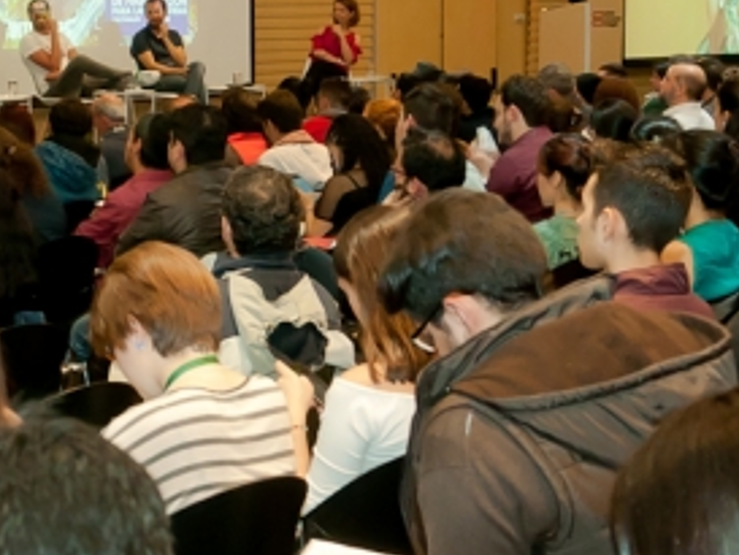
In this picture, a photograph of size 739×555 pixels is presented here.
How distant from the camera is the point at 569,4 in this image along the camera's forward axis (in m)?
18.8

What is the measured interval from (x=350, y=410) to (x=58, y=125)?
576 cm

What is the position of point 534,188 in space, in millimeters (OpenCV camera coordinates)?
(564, -314, 7716)

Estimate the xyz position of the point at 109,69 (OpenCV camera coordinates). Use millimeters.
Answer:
(-1699, -1376, 13956)

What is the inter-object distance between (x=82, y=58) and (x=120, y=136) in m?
4.06

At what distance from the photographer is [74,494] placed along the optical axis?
1.57m

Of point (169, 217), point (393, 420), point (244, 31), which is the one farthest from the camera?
point (244, 31)

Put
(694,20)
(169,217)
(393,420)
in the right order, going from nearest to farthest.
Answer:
(393,420), (169,217), (694,20)

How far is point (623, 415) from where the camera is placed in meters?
2.63

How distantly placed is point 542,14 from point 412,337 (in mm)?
15617

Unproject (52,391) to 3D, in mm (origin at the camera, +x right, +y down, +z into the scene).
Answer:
(-758, 275, 5090)

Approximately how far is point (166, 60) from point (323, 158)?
6.19 meters

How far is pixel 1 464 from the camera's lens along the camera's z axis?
5.24 ft

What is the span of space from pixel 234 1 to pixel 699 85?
5771 millimetres

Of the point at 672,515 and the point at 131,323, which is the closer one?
the point at 672,515

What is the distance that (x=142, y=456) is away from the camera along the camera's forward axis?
3.18 m

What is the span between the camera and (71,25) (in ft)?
49.6

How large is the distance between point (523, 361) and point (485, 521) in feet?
0.85

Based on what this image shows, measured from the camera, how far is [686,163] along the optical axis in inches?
216

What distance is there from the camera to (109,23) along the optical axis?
1532cm

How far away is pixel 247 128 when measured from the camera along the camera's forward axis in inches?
356

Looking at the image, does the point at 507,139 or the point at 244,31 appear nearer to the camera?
the point at 507,139

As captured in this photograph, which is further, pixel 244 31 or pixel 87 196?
pixel 244 31
